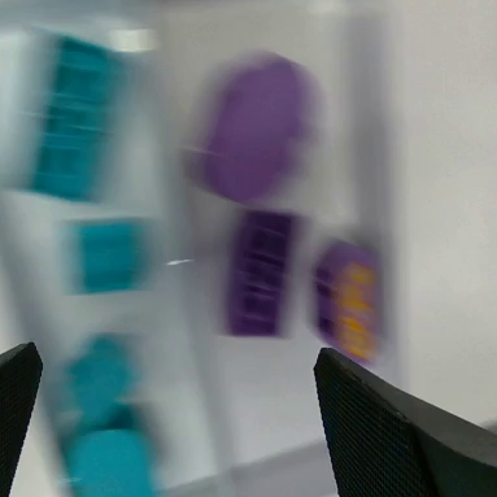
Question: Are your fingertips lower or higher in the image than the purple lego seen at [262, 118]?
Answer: lower

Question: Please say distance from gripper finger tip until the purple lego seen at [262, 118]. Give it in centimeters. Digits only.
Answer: 11.9

